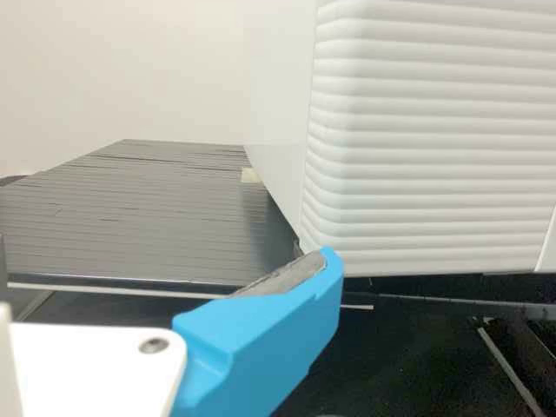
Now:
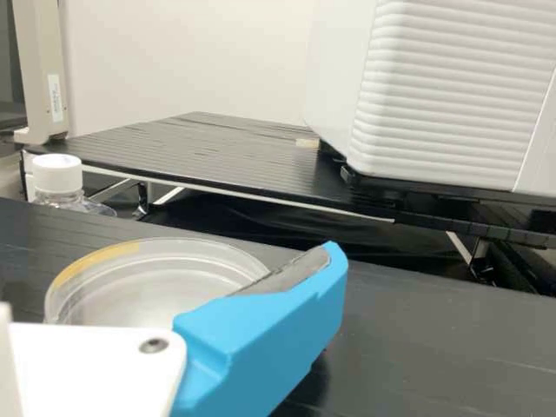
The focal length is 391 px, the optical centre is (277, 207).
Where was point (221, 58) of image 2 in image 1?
[149, 75]
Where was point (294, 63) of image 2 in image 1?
[232, 75]
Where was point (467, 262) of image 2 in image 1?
hidden
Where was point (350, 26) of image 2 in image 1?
[286, 50]
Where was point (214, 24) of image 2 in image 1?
[135, 37]
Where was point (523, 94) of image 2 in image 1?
[548, 145]
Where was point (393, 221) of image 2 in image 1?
[371, 307]
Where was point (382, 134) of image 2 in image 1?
[351, 221]
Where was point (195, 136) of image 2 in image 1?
[113, 186]
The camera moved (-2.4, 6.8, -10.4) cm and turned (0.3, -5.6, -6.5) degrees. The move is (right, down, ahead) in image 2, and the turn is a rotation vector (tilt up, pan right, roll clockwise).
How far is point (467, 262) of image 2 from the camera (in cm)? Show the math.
In image 1: hidden, so can't triangulate
Depth ≈ 66.2 cm
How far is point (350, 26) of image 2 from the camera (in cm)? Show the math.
In image 1: (286, 50)
Lens distortion: small
With the camera's turn undone = (286, 50) rotated by (-0.3, 5.6, 6.5) degrees = (342, 55)
Disparity in y = 55 - 26 = 29 px
Pixels from centre = 55 - 207 = -152 px
Depth = (focal length × move down - pixels from centre × move ahead) / disparity = (391 × 6.8 - (-152) × (-10.4)) / 29 = (2658.8 - 1580.8) / 29 = 1078 / 29 = 37.2 cm
